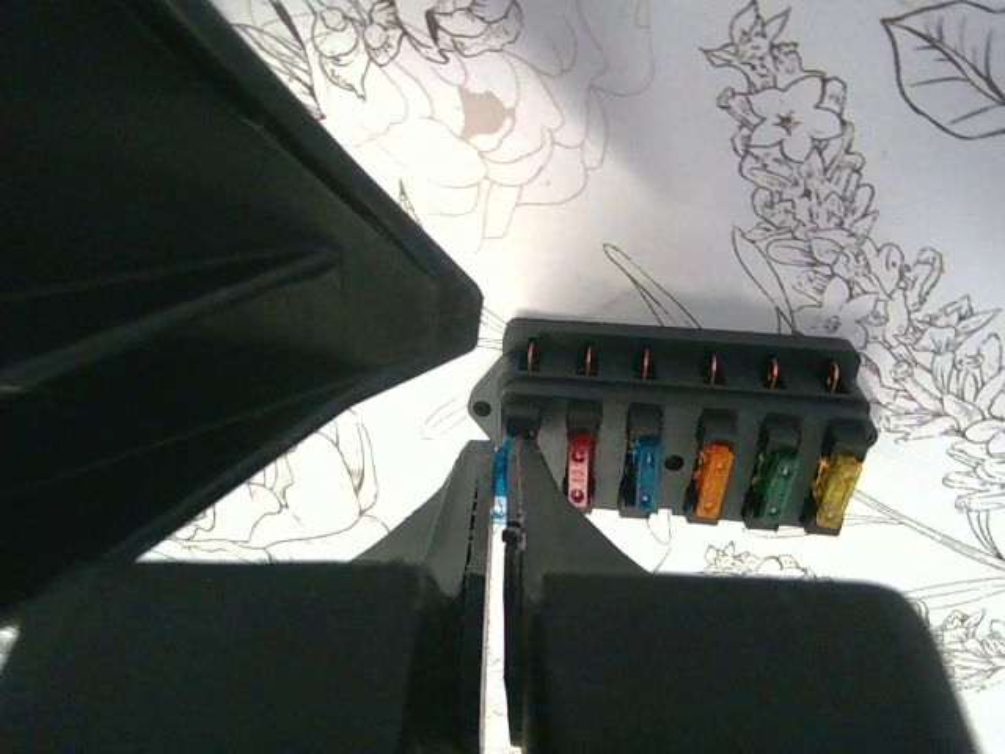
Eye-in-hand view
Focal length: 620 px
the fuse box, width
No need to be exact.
0.05 m.

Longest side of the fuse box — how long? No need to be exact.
0.11 m.

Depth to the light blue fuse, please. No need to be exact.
0.12 m.

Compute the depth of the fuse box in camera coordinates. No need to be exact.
0.15 m.

